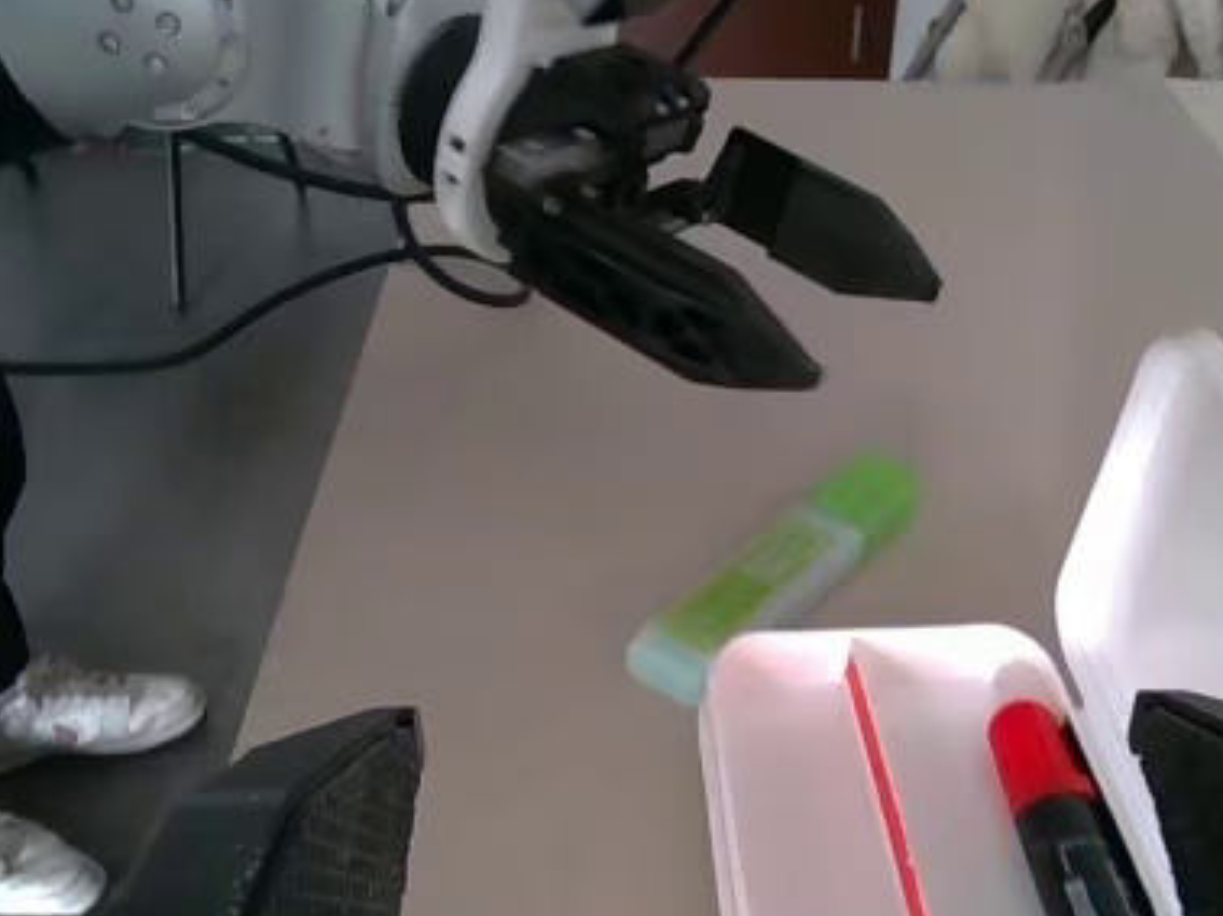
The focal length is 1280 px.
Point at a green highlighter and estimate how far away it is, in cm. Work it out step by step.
Position in the image: (787, 571)
Edge pixels: (752, 546), (807, 613)
Size in the image = √((807 − 752)² + (613 − 546)²) = 87 px
Actual size ≈ 2.5 cm
Depth = focal length × actual size / size in the image = 1280 × 2.5 / 87 = 36.8 cm
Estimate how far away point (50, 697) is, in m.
1.257
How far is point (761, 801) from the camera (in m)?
0.300
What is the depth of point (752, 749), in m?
0.310
